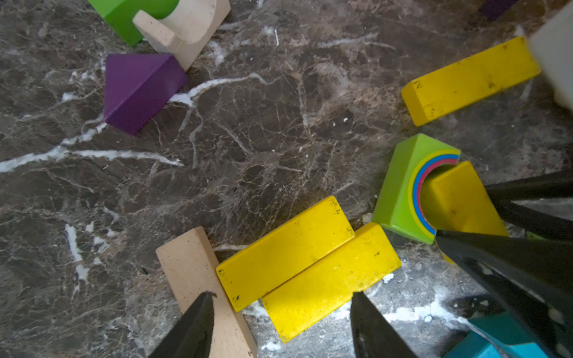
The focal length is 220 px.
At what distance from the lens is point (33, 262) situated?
5.96 inches

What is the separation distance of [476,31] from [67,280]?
0.352 metres

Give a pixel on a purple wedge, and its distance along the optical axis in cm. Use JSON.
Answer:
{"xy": [139, 92], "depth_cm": 13.8}

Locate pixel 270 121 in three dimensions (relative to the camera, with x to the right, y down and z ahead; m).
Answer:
(-0.012, -0.040, 0.166)

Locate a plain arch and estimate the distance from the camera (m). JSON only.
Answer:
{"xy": [187, 19], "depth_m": 0.159}

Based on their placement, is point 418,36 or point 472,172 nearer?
point 472,172

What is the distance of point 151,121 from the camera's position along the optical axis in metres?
0.163

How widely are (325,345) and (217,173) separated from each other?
0.447 ft

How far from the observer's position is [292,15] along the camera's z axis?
174mm

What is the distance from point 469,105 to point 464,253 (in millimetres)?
112

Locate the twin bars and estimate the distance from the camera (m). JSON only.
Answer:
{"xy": [286, 253], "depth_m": 0.144}

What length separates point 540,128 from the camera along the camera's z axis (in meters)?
0.173

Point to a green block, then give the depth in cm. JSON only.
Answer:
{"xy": [128, 7], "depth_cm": 14.3}

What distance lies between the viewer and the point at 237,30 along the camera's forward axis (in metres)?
0.171

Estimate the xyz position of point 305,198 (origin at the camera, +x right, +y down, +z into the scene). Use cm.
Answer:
(1.4, 1.3, 16.2)

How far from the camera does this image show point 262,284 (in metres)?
0.141

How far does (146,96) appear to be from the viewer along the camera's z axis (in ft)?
0.476

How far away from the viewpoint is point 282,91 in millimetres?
168

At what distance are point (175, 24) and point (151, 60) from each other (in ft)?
0.133

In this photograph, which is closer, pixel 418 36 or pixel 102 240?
pixel 102 240
